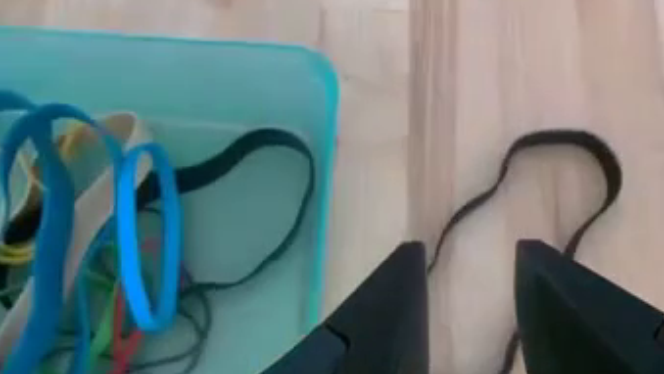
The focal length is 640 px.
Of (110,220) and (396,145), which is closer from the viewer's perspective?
(110,220)

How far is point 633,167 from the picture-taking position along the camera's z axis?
0.996 ft

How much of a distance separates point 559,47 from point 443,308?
153 millimetres

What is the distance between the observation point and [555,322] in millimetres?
82

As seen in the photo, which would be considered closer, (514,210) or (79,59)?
(79,59)

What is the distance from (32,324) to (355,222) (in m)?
0.134

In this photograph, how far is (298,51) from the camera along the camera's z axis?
0.250 meters

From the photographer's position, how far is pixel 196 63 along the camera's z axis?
0.267m

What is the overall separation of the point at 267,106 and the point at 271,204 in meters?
0.045

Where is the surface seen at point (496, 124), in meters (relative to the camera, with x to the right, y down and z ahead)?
(0.083, -0.032, 0.312)

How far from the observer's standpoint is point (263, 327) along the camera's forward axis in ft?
0.926

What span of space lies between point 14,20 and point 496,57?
0.244 metres

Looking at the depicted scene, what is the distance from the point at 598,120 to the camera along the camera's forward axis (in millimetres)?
312

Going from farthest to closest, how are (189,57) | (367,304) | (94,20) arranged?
(94,20), (189,57), (367,304)

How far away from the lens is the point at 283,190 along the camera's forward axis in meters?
0.300

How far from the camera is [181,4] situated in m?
0.334

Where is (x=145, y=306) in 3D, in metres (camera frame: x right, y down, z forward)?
(-0.069, 0.044, 0.250)

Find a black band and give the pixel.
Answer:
(531, 212)
